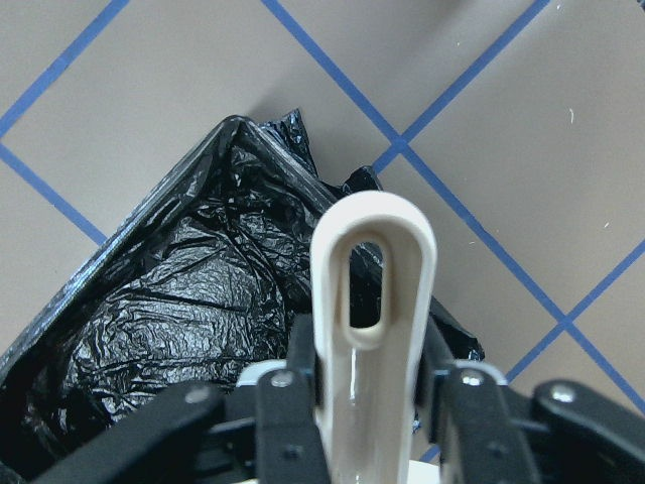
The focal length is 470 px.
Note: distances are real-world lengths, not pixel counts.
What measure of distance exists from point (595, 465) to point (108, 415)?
381 millimetres

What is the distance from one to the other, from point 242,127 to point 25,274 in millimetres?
224

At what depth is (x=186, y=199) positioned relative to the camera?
35.8cm

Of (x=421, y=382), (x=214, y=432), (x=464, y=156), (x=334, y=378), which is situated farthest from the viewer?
(x=464, y=156)

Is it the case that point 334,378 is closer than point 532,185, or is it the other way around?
point 334,378

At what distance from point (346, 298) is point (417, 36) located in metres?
0.327

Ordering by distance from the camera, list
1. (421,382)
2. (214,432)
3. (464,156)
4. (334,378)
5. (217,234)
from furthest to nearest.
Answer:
(464,156) → (217,234) → (334,378) → (421,382) → (214,432)

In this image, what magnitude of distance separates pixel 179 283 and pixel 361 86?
0.224 metres

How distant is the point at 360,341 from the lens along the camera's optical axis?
0.506 feet

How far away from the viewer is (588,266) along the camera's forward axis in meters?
0.442

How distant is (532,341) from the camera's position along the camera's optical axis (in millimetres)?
443

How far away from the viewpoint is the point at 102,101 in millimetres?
378

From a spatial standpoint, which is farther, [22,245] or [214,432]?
[22,245]

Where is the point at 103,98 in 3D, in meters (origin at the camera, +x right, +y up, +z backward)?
(-0.182, 0.116, -0.378)

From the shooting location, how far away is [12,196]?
1.248 ft

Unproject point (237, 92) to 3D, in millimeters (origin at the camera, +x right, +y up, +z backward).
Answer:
(-74, 124, -387)

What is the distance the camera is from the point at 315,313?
0.439ft

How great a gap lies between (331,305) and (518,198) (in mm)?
345

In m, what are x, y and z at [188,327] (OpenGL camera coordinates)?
(-0.113, -0.071, -0.382)

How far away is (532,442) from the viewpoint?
0.341 ft

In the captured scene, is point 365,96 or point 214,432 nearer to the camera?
point 214,432

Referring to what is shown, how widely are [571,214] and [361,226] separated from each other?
38.0 cm

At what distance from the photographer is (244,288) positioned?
384mm
